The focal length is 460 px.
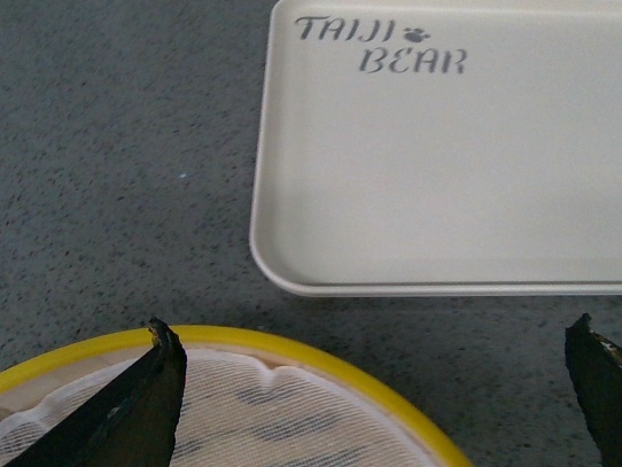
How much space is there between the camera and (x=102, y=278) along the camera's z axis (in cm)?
23.2

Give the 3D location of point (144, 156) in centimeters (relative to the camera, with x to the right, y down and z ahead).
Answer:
(-9.9, -4.6, 27.8)

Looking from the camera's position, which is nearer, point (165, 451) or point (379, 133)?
point (165, 451)

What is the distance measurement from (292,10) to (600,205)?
0.27m

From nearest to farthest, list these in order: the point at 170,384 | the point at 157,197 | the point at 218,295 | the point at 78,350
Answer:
the point at 170,384 < the point at 78,350 < the point at 218,295 < the point at 157,197

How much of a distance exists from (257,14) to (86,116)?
0.527 feet

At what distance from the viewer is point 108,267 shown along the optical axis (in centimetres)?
23.5

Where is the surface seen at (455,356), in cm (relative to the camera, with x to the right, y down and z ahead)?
(6.8, 5.8, 21.1)

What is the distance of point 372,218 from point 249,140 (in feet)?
0.30

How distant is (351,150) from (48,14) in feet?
0.90

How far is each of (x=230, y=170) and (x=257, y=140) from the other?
3.0 centimetres

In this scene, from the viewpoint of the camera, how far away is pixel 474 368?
0.682 feet

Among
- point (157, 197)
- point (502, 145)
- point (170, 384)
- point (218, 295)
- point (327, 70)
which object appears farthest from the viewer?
point (327, 70)

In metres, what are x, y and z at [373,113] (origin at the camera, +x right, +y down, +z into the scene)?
(0.042, -0.080, 0.306)

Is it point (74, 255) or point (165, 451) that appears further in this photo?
point (74, 255)

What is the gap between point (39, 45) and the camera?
34.6 centimetres

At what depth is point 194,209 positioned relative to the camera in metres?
0.26

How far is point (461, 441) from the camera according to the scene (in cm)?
19.0

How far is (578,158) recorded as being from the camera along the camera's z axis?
290 millimetres

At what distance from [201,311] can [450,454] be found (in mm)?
134

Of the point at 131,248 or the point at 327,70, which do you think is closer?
the point at 131,248

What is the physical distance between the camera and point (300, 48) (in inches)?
13.56

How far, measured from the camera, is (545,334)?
218 millimetres
